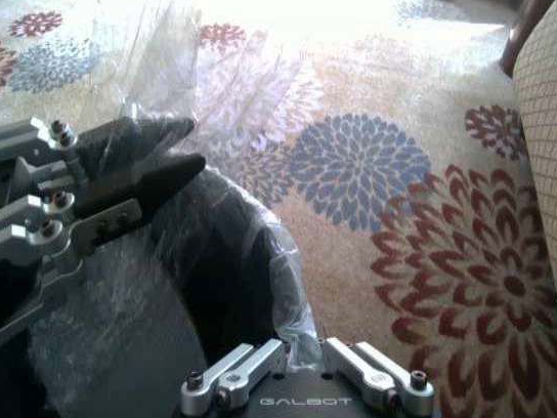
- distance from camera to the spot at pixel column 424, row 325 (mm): 609
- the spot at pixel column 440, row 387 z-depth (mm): 544
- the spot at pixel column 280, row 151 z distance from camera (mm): 910
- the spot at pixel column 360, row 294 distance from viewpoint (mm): 650
